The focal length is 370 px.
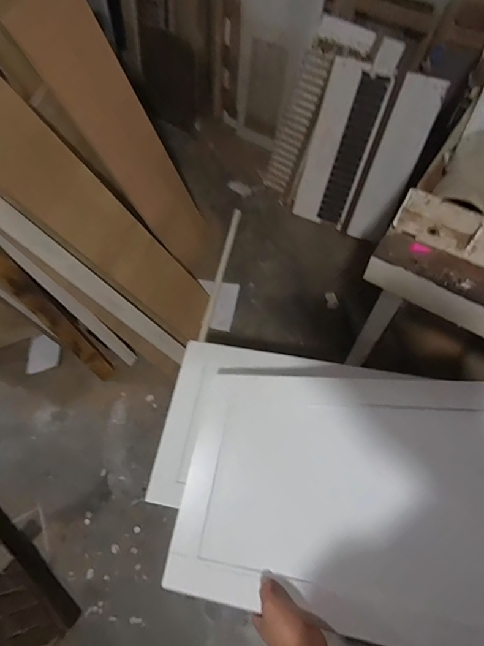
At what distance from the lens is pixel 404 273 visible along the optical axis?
2.319ft

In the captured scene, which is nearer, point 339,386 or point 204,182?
point 339,386

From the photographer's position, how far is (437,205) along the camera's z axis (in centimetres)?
70.1

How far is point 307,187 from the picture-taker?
1720mm

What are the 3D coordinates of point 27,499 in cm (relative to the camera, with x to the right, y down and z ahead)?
(-76.9, 63.1, 133.0)

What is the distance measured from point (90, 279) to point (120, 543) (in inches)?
34.71

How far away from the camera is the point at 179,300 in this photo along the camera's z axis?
5.129ft

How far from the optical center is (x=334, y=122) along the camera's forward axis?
5.099 ft

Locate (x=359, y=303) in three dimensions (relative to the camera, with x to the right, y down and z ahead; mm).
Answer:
(488, -80, 1545)

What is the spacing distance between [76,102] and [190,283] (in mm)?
739

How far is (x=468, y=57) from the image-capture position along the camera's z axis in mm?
1272

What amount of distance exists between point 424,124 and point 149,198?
113.5 cm

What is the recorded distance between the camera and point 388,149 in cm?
157.1

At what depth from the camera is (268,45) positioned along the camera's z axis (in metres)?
1.76

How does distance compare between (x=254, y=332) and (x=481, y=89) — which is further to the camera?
(x=254, y=332)

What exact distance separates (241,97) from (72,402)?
1.74m

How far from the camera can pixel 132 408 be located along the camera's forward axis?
144.1 cm

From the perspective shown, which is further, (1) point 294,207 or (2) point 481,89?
(1) point 294,207

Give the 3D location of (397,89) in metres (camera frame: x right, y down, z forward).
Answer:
(0.592, -0.888, 1.410)

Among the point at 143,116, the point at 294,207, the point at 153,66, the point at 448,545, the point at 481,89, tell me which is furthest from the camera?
the point at 153,66

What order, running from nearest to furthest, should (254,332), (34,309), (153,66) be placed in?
(34,309)
(254,332)
(153,66)

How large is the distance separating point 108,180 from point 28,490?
114.3 centimetres

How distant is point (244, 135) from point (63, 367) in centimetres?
157.4
